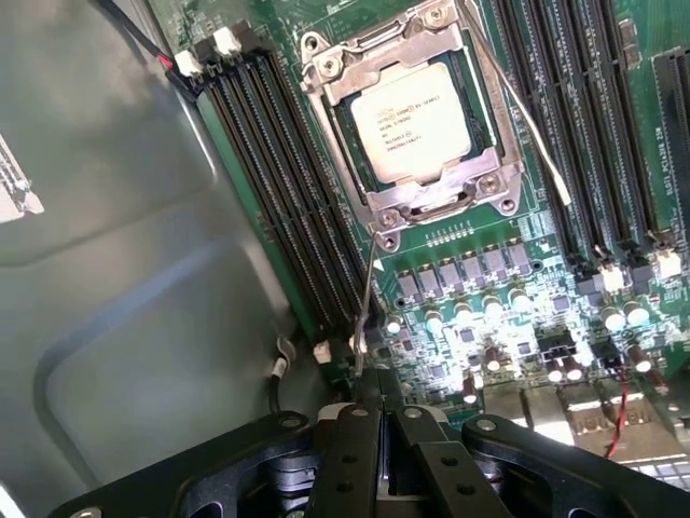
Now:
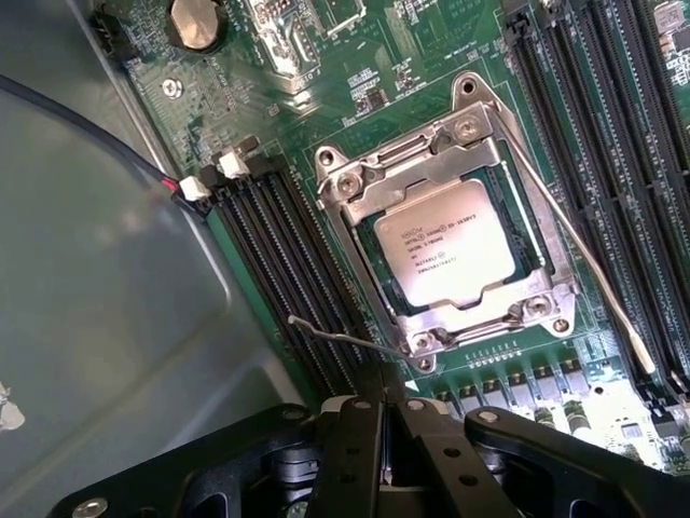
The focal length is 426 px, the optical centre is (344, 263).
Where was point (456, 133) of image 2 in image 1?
[426, 19]
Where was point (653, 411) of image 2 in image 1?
[577, 275]
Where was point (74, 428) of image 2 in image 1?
[83, 232]
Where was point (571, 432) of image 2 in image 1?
[512, 303]
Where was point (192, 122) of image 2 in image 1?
[187, 5]
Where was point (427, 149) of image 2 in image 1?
[400, 34]
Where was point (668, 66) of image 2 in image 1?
out of view
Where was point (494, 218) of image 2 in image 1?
[455, 99]
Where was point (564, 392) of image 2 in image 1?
[508, 268]
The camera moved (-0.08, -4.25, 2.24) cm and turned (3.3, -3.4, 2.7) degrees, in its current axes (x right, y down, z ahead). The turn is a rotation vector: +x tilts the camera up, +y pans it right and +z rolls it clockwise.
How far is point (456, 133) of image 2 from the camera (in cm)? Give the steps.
In image 1: (426, 19)
Lens distortion: small
Corrected for the turn = (426, 19) rotated by (-3.3, 3.4, -2.7) degrees = (439, 44)
Parallax in y = 44 - 133 = -89 px
Pixels from centre = 44 - 263 = -219 px
Depth = (focal length × move down - pixels from centre × move ahead) / parallax = (426 × (-4.25) - (-219) × 2.24) / (-89) = (-1810.5 - (-490.56)) / (-89) = -1319.94 / (-89) = 14.8 cm
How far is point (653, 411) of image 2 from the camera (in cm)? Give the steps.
In image 1: (577, 275)
Lens distortion: small
Corrected for the turn = (577, 275) rotated by (-3.3, 3.4, -2.7) degrees = (613, 288)
Parallax in y = 288 - 411 = -123 px
Pixels from centre = 288 - 263 = 25 px
Depth = (focal length × move down - pixels from centre × move ahead) / parallax = (426 × (-4.25) - 25 × 2.24) / (-123) = (-1810.5 - 56) / (-123) = -1866.5 / (-123) = 15.2 cm
